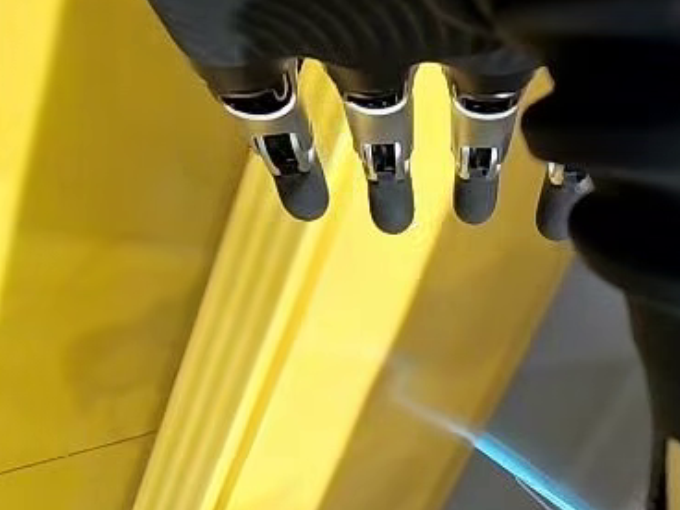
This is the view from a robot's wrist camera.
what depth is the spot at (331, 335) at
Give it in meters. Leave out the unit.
0.282
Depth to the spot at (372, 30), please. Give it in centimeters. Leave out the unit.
9.0
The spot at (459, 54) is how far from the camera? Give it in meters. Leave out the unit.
0.094
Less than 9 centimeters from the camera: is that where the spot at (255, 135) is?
No
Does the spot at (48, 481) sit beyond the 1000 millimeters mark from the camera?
No
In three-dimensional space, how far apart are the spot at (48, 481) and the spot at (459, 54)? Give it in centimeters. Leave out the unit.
67.0
